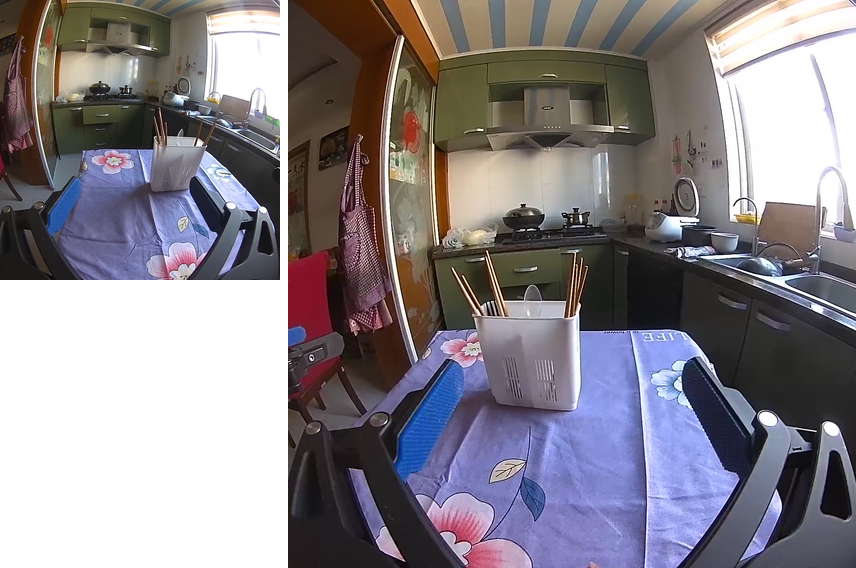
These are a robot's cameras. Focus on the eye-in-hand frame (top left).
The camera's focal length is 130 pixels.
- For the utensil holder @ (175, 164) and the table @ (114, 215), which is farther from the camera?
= utensil holder
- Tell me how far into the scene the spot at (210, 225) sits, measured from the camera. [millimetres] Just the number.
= 67
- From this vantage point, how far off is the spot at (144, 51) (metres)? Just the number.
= 1.685
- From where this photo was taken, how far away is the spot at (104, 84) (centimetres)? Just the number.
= 170.5
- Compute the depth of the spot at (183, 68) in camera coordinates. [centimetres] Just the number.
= 172.9
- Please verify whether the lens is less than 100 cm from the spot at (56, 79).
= No.
